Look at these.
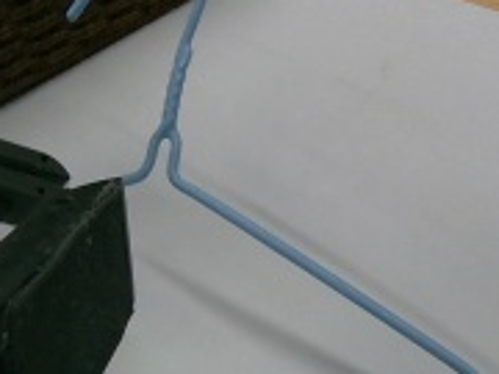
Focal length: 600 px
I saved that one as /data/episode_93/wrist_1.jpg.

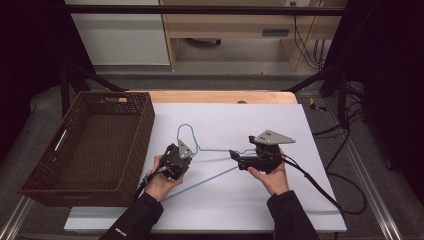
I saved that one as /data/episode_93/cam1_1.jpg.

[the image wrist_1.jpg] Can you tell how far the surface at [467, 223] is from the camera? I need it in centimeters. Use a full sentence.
From the look of it, the surface at [467, 223] is 26.9cm from the camera.
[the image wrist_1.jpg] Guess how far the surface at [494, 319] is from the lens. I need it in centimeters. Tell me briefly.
The surface at [494, 319] appears at a camera distance of 23.3cm.
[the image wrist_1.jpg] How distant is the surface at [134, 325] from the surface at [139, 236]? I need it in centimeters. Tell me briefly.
Straight-line distance, the surface at [139, 236] to the surface at [134, 325]: 5.0cm.
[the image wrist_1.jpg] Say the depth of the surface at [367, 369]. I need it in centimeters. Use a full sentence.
The distance from the camera to the surface at [367, 369] is 22.7cm.
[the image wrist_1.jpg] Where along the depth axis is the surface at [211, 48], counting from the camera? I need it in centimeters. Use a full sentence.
From where the picture was taken, the surface at [211, 48] is about 40.3cm away.
